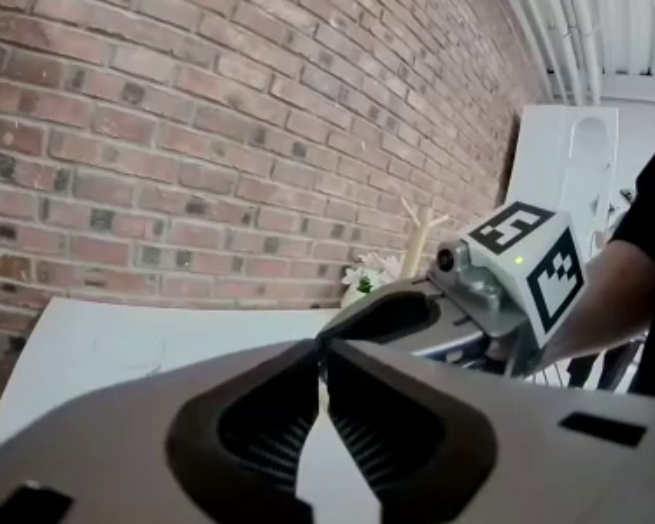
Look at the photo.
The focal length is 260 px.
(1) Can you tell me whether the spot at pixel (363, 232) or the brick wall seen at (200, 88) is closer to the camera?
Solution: The brick wall seen at (200, 88), I think.
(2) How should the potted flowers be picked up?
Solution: Hold them gently by the pot and keep it upright so the blooms aren't crushed.
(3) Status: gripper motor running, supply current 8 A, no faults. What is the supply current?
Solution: The supply current is 8 A.
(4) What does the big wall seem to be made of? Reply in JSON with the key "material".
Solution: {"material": "brick"}
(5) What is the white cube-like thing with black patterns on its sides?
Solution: A block with fiducial markers
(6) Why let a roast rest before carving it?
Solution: Resting lets the juices settle back through the meat, so less runs out when it's cut.
